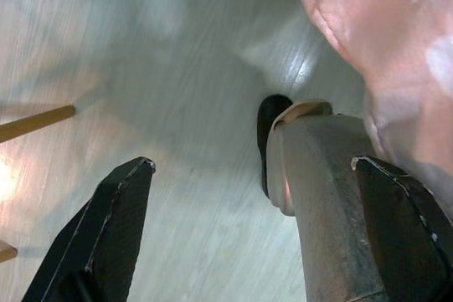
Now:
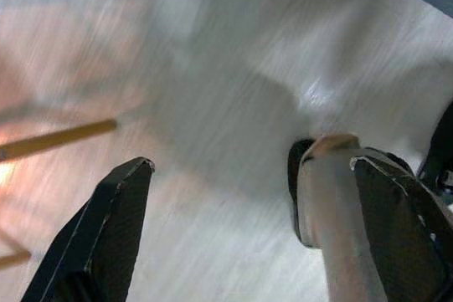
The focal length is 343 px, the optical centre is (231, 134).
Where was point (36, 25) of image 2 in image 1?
out of view
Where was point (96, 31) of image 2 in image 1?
[38, 17]
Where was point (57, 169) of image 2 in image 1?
[26, 162]
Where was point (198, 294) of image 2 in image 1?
[183, 262]
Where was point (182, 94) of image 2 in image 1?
[134, 69]
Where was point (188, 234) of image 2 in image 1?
[164, 206]
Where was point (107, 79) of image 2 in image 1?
[58, 66]
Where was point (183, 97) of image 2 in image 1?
[136, 72]
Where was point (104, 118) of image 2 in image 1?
[62, 105]
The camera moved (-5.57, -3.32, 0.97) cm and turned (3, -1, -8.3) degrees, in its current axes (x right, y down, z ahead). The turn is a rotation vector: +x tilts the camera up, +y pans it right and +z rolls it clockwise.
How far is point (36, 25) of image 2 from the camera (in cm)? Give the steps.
Same point in image 1: out of view, so can't triangulate
Depth by eye ~ 57.9 cm
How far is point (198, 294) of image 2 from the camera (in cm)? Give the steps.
Same point in image 1: (183, 262)
Lens distortion: small
Without the rotation = (183, 262) rotated by (-3, 1, 8.3) degrees = (169, 274)
Disparity in x = 169 - 198 = -29 px
Pixels from centre = 169 - 231 = -62 px
Depth = (focal length * move right - pixels from centre * move ahead) / disparity = (343 * (-5.57) - (-62) * 0.97) / (-29) = (-1910.51 - (-60.14)) / (-29) = -1850.37 / (-29) = 63.8 cm
